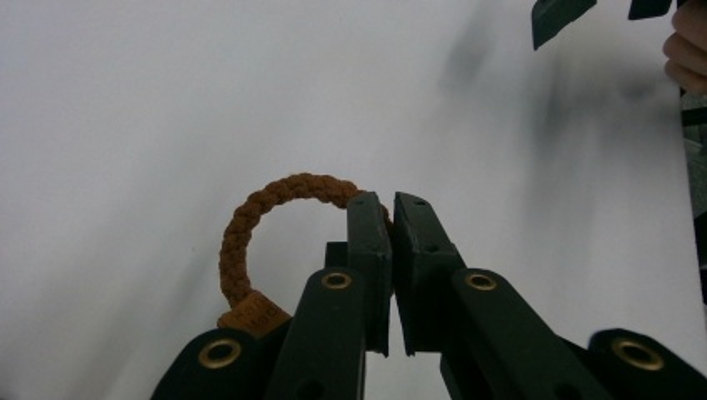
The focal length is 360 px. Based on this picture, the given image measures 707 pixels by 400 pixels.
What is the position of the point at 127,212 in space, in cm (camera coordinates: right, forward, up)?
(-11.3, 18.0, -0.6)

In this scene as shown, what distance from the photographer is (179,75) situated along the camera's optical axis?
8.71 inches

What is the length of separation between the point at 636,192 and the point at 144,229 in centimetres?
28.7

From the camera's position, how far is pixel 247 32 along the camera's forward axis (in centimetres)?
24.5

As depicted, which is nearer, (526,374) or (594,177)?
(526,374)

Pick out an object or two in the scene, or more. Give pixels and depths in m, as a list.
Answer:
- small tan tag [250,315]: 0.081 m

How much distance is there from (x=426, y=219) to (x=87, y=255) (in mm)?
164

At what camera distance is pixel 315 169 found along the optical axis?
20.5cm

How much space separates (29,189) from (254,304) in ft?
0.559

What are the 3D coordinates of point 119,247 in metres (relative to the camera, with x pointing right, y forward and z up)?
(-0.112, 0.172, -0.023)

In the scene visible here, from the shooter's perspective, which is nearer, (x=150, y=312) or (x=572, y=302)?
(x=150, y=312)

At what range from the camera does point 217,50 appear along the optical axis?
23.4 centimetres

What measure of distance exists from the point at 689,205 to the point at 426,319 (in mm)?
248

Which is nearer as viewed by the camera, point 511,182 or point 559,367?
point 559,367

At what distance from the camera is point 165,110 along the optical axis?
209mm

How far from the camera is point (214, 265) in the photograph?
17.4cm

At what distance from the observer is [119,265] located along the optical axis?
0.168m

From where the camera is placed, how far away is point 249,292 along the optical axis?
9.3 cm
